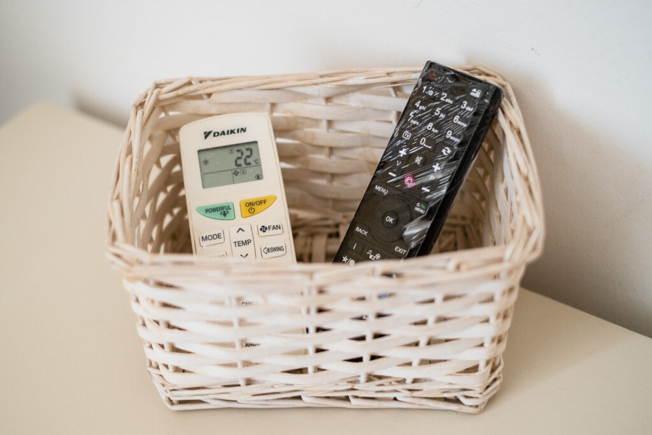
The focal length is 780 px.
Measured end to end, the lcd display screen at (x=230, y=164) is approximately 3.7 cm.
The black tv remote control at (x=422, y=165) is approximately 4.6 cm in width.
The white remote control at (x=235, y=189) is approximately 5.8 cm in width.
